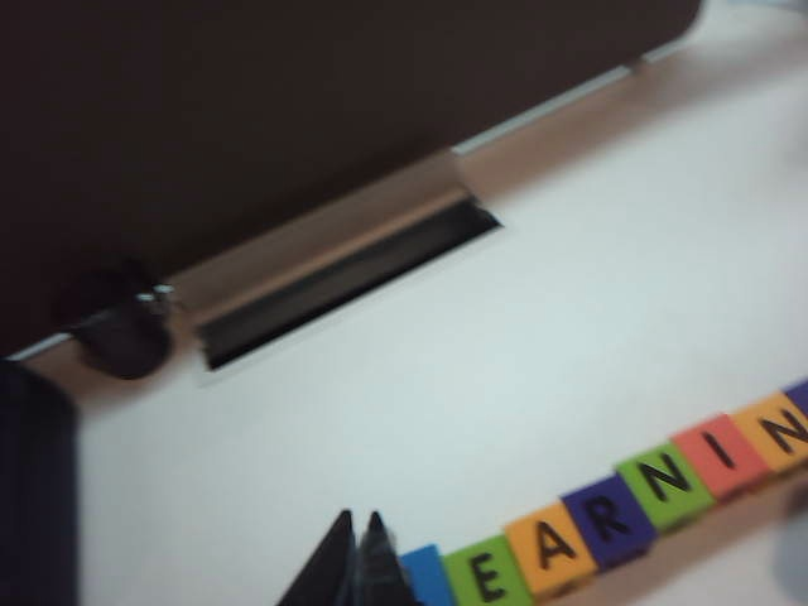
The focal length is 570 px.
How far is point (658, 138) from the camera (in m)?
0.72
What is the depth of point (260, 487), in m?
0.53
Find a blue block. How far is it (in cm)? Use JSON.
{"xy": [619, 533], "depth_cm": 40.9}
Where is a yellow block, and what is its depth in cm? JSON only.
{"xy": [551, 552], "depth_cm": 40.8}
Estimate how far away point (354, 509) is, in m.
0.50
